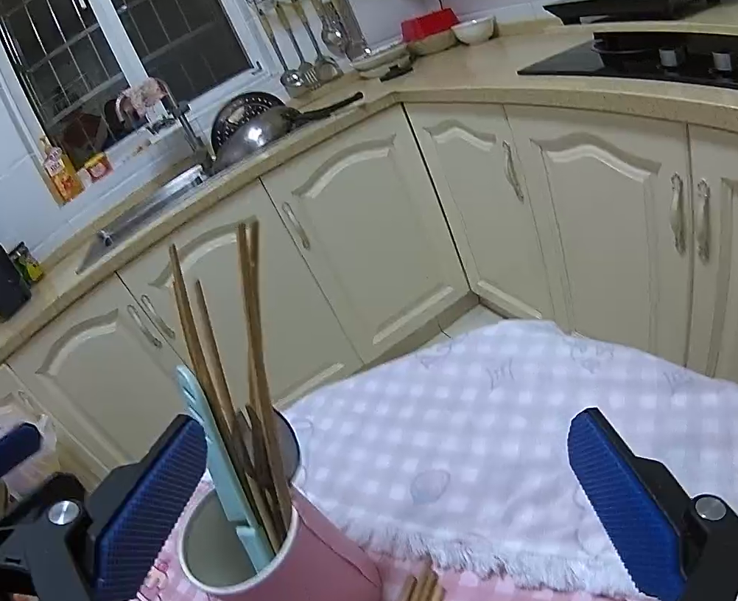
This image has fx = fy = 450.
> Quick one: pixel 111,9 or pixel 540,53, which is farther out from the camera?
pixel 111,9
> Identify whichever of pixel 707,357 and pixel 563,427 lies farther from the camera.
pixel 707,357
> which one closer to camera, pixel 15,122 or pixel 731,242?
pixel 731,242
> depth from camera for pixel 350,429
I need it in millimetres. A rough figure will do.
386
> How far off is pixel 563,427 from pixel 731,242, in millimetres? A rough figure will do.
479
